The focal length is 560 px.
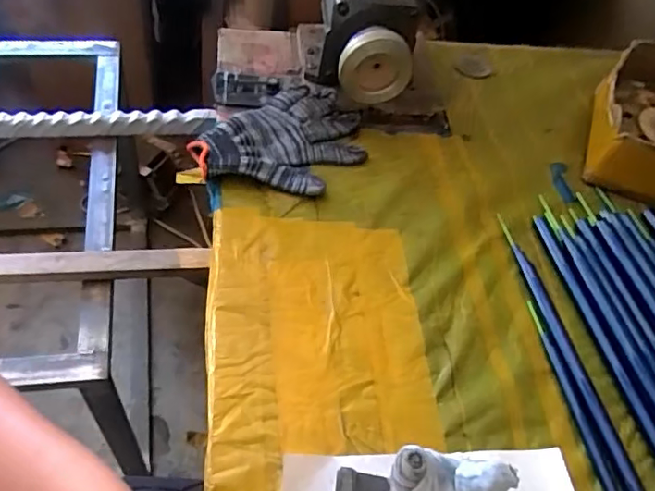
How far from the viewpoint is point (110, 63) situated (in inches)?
39.11

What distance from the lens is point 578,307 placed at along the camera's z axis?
53.6cm

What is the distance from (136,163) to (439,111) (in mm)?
894

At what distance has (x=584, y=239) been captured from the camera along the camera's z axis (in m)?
0.58

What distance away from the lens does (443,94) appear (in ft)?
2.26

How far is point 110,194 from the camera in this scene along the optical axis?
2.717 feet

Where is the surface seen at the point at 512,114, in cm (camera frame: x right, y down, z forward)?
(20.7, -14.7, 68.6)

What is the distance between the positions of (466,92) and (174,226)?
0.87 metres

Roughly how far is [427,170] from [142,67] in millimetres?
1308

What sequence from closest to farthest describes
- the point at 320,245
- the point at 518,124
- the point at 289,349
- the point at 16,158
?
the point at 289,349, the point at 320,245, the point at 518,124, the point at 16,158

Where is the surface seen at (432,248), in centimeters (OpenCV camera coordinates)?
(9.7, 0.4, 54.9)

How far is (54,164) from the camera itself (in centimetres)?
139.2

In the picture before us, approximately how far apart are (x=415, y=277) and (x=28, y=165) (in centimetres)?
124.5

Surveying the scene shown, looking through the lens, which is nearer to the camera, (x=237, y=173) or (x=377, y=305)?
(x=377, y=305)

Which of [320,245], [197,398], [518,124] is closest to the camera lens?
[320,245]

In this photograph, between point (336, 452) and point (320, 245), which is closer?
point (336, 452)

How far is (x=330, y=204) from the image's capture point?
1.842ft

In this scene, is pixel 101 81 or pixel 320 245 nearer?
pixel 320 245

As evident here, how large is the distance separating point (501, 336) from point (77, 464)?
37.3 cm

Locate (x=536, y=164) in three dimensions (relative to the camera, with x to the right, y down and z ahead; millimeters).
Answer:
(221, -85, 645)

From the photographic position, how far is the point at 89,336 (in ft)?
2.19

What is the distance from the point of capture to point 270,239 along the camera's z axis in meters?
0.52

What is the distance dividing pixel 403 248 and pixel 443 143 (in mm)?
158
